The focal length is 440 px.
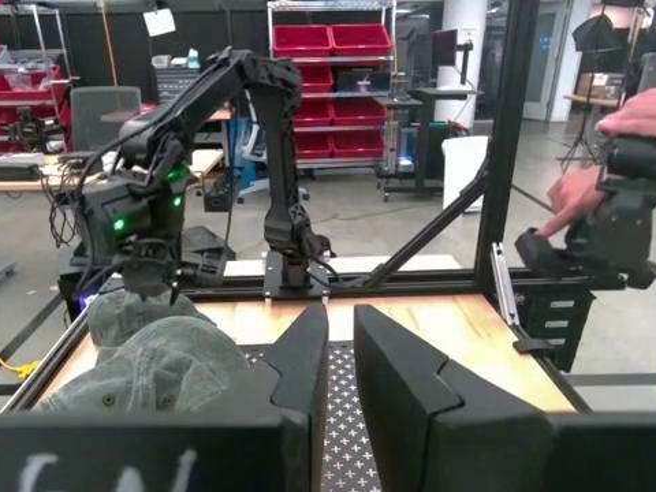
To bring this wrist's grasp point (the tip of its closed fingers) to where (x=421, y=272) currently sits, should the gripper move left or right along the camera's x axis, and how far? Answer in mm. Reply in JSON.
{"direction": "right", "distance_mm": 187}

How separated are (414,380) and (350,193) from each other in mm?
4163

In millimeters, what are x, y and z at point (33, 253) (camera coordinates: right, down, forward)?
(-2135, 54, 3067)

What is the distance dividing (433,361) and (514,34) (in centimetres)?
75.9

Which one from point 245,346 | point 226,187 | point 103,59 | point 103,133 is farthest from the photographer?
point 103,59

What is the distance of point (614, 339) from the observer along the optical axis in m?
2.25

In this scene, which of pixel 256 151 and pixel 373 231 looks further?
pixel 256 151

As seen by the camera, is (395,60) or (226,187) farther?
(395,60)

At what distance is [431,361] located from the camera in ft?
0.24

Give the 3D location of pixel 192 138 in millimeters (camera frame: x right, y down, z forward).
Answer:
(-173, -136, 554)

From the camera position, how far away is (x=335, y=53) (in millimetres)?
3777

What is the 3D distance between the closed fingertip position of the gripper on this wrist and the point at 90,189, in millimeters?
459

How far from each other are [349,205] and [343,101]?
1.01 metres

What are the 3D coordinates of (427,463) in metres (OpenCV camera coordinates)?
(0.014, 0.030, 0.062)

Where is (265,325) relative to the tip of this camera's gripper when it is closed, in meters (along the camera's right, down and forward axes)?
(-0.113, 0.119, 0.653)

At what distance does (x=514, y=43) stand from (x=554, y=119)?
17.804 ft

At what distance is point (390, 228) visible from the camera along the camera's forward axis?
3.38 m

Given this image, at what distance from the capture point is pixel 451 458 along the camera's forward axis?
5.4 centimetres

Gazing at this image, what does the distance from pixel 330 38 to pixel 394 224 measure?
66.21 inches

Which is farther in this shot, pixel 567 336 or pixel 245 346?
pixel 567 336

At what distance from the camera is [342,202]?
3.93 m

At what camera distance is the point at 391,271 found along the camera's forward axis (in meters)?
0.85

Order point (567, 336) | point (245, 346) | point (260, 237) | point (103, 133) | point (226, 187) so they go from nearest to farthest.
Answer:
point (245, 346) → point (567, 336) → point (226, 187) → point (103, 133) → point (260, 237)

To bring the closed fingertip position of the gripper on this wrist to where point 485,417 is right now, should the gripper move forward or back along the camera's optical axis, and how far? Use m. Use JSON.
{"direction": "back", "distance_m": 0.053}

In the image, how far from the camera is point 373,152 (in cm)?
421.9

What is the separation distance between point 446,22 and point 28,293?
3.83m

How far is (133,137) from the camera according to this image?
512 millimetres
